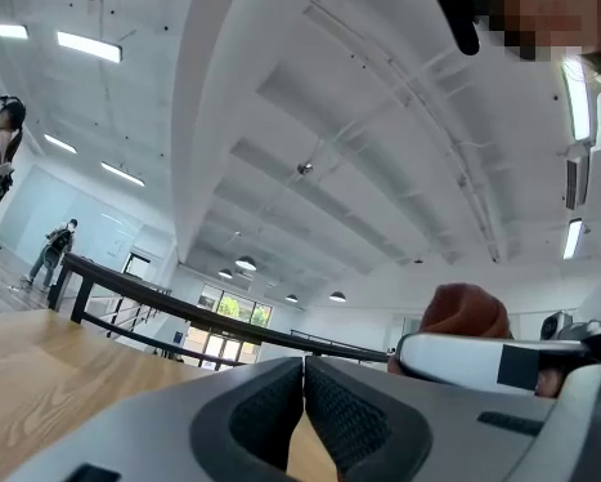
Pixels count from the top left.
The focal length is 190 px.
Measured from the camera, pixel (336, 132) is 2.8 metres away.
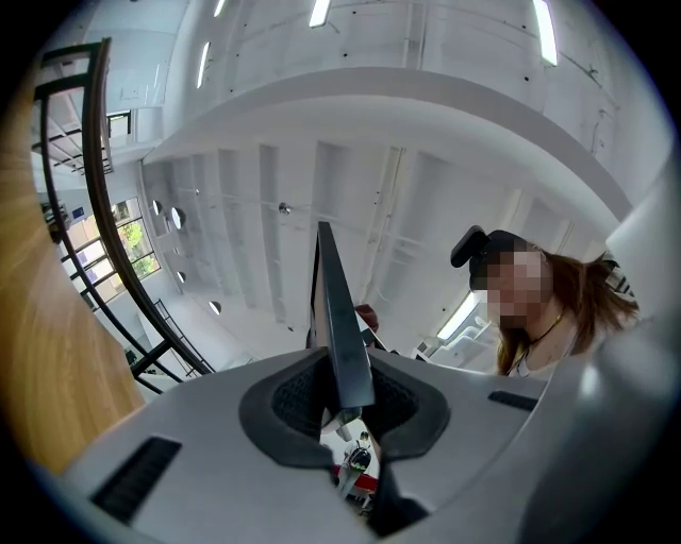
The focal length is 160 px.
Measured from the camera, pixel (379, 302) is 3.2 metres away.
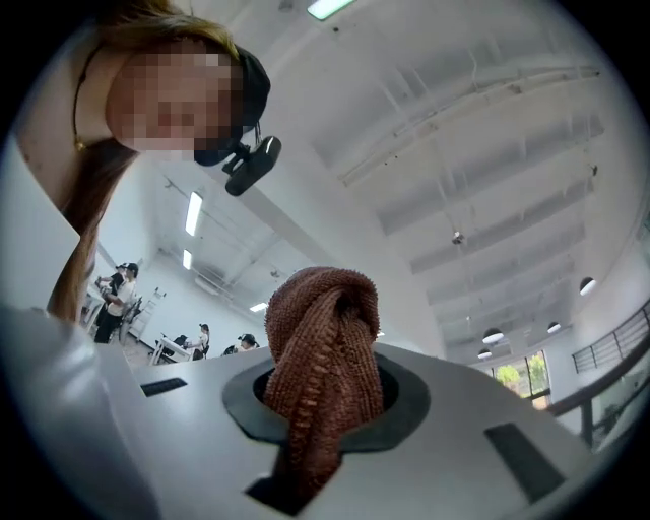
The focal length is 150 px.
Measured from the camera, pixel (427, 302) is 4.1 metres away.
